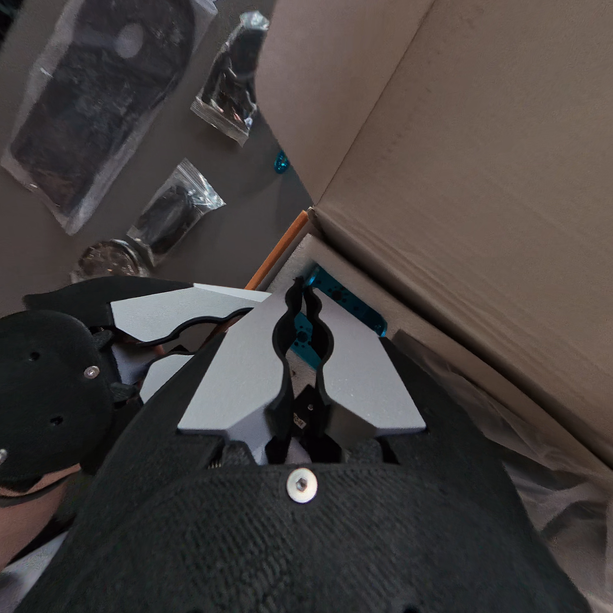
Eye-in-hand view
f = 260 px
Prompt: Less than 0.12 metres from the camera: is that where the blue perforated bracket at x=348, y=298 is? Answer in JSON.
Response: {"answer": false}

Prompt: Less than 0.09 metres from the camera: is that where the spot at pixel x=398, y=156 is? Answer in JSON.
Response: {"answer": false}

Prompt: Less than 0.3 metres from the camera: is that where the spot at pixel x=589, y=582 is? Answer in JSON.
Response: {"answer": true}

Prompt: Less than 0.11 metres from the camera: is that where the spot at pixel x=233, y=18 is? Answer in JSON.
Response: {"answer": false}

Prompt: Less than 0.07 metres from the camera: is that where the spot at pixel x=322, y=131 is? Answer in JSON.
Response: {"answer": false}

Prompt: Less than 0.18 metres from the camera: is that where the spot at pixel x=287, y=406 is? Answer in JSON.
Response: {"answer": true}

